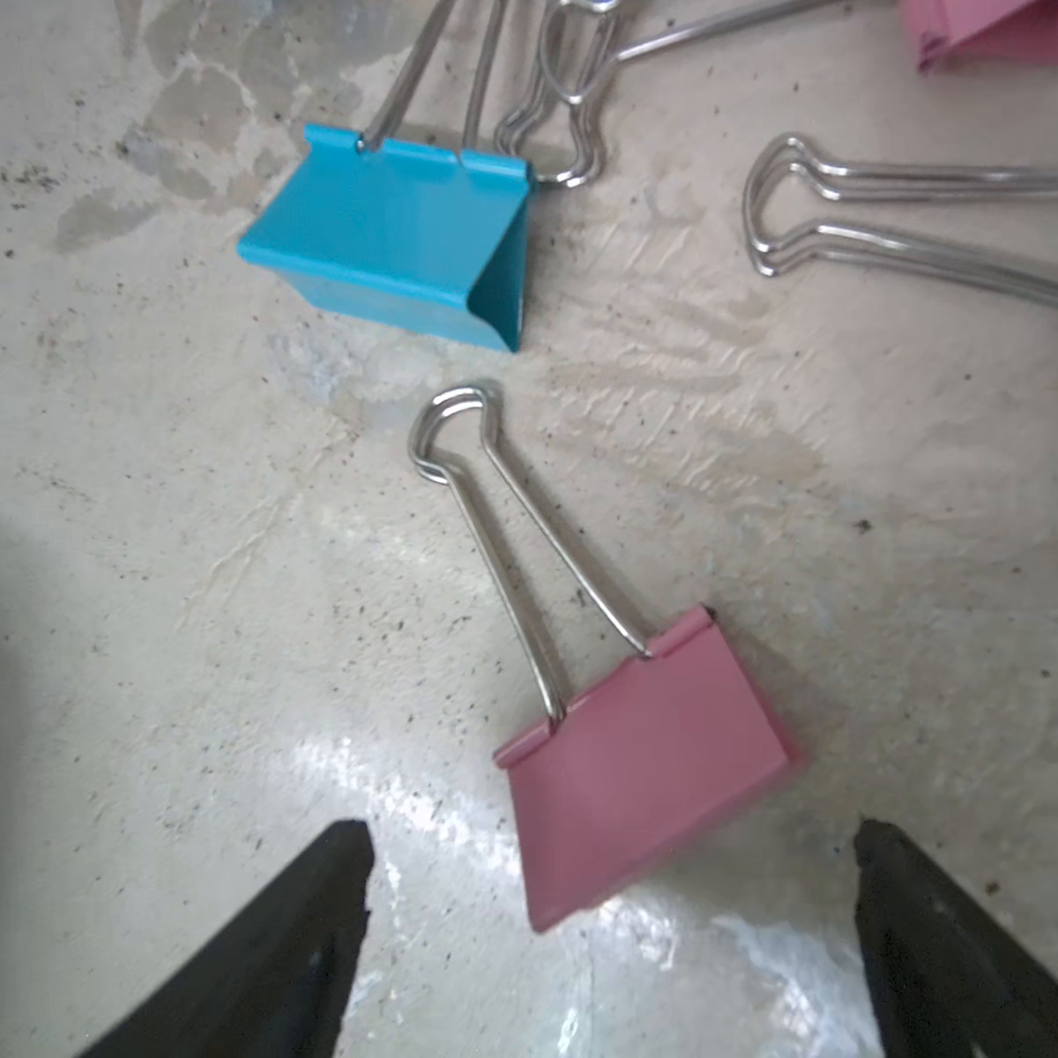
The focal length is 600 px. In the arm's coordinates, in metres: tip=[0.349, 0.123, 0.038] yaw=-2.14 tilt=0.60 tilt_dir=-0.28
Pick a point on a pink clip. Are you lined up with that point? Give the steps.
Pink clip: at (1023, 41)
Spot straight below the gripper: (617, 855)
Error right in the picture ≈ 0.072 m
Error up in the picture ≈ 0.132 m
Picture right, in the arm's axes = (cos(yaw), sin(yaw)) = (cos(-2.14), sin(-2.14)) = (-0.539, -0.842)
Picture up, in the arm's axes = (-sin(yaw), cos(yaw)) = (0.842, -0.539)
Move = error right × picture right + error up × picture up = 0.072 × (-0.539, -0.842) + 0.132 × (0.842, -0.539) = (0.072, -0.132) m
Target = tip + move = (0.349, 0.123) + (0.072, -0.132) = (0.421, -0.009) m
Length of the move = √(0.072² + (-0.132)²) = 0.150 m
Lined up (within 0.02 m)? 0.150 ≥ 0.02, so no
